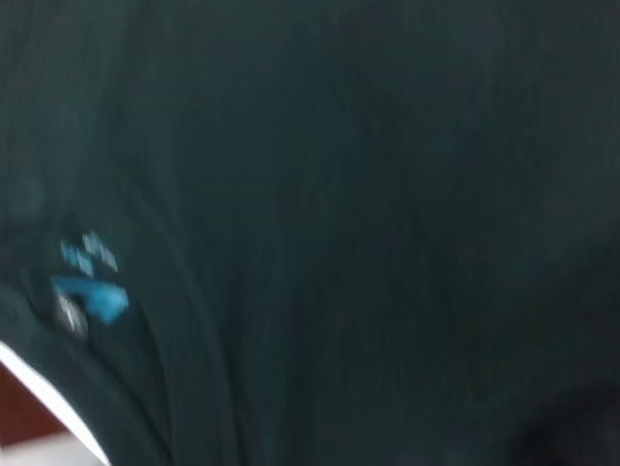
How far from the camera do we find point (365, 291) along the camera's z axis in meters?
0.255

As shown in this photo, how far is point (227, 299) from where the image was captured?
28.6 centimetres

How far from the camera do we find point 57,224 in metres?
0.335

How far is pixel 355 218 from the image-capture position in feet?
0.848
